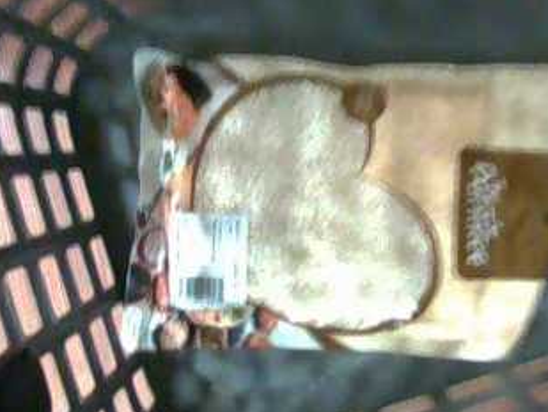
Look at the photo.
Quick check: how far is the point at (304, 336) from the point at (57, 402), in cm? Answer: 12.2 cm.
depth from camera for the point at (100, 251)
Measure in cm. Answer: 29.5 cm.
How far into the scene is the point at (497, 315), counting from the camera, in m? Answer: 0.296 m.
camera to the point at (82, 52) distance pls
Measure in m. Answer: 0.289 m.
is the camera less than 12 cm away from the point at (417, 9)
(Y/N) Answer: N.
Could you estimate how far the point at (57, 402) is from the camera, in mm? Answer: 230 mm.
